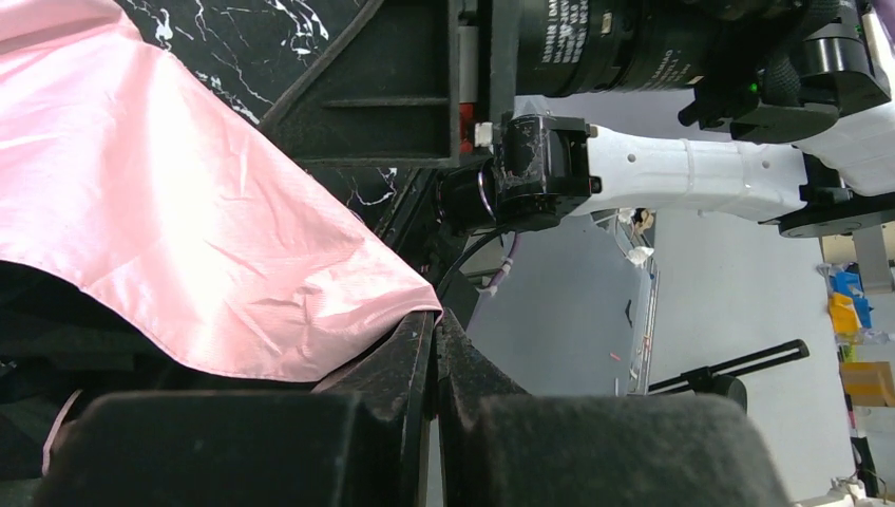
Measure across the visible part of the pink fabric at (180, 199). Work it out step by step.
Physical size ≈ 7.6 cm
Opposite edges: (94, 297), (247, 124)
Apparent size = √((247 - 94)² + (297 - 124)²) = 231 px
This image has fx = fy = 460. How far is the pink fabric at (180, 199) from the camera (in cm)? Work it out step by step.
Distance = focal length · physical size / apparent size = 460 · 7.6 / 231 = 15.1 cm
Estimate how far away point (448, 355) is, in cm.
9.8
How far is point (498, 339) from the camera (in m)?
0.491
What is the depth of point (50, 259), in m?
0.141
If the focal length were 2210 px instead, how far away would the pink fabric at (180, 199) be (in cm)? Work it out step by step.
Distance = focal length · physical size / apparent size = 2210 · 7.6 / 231 = 72.7 cm
